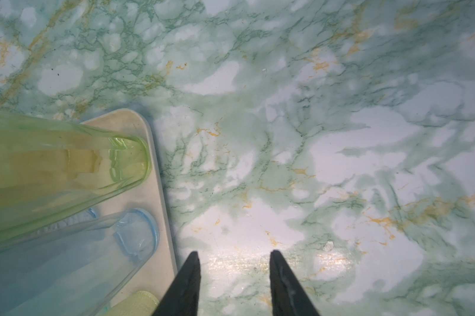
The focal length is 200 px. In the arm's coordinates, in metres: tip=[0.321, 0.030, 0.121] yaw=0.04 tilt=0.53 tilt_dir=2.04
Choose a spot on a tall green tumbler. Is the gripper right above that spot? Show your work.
Tall green tumbler: pixel (41, 172)
Going straight down, the gripper lands at: (256, 204)
Gap right in the picture: about -0.118 m
Gap up in the picture: about 0.037 m
Picture right, in the arm's axes = (cos(yaw), sin(yaw)) = (cos(0.04), sin(0.04)) = (0.999, 0.040)
Picture up, in the arm's axes = (-sin(yaw), cos(yaw)) = (-0.040, 0.999)
Move = gap right * picture right + gap up * picture up = -0.118 * (0.999, 0.040) + 0.037 * (-0.040, 0.999) = (-0.119, 0.032) m
Target = tip + move = (0.321, 0.030) + (-0.119, 0.032) = (0.202, 0.062) m
Distance to move = sqrt((-0.119)^2 + 0.032^2) = 0.123 m
Lined up (within 0.02 m)? 0.123 >= 0.02, so no
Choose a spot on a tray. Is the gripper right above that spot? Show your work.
Tray: pixel (163, 221)
Going straight down, the gripper lands at: (256, 204)
Gap right in the picture: about -0.105 m
Gap up in the picture: about -0.025 m
Picture right, in the arm's axes = (cos(yaw), sin(yaw)) = (cos(0.04), sin(0.04)) = (0.999, 0.040)
Picture up, in the arm's axes = (-sin(yaw), cos(yaw)) = (-0.040, 0.999)
Move = gap right * picture right + gap up * picture up = -0.105 * (0.999, 0.040) + (-0.025) * (-0.040, 0.999) = (-0.104, -0.029) m
Target = tip + move = (0.321, 0.030) + (-0.104, -0.029) = (0.217, 0.001) m
Distance to move = sqrt((-0.104)^2 + (-0.029)^2) = 0.108 m
Lined up (within 0.02 m)? 0.108 >= 0.02, so no
